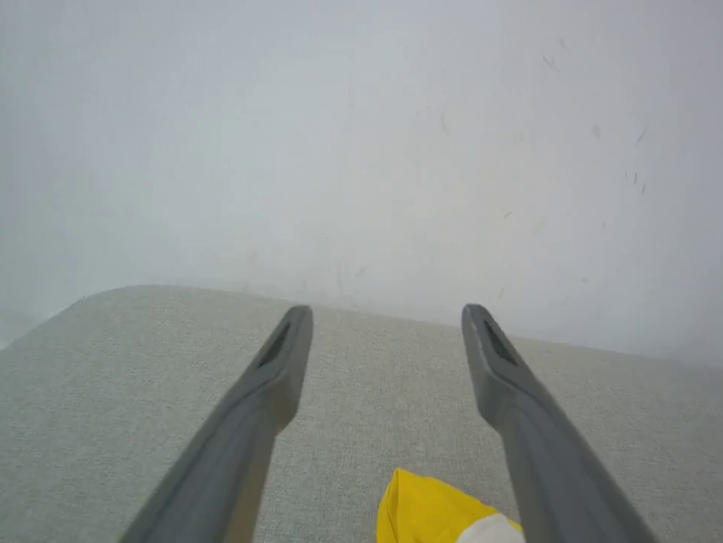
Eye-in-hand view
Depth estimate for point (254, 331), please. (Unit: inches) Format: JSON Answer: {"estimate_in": 16.1}
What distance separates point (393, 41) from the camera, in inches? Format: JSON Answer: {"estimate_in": 17.1}
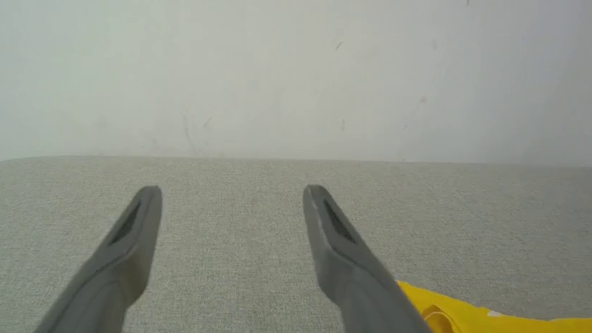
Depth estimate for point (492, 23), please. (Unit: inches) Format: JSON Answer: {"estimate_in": 21.5}
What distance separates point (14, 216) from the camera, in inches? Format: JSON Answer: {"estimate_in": 12.1}
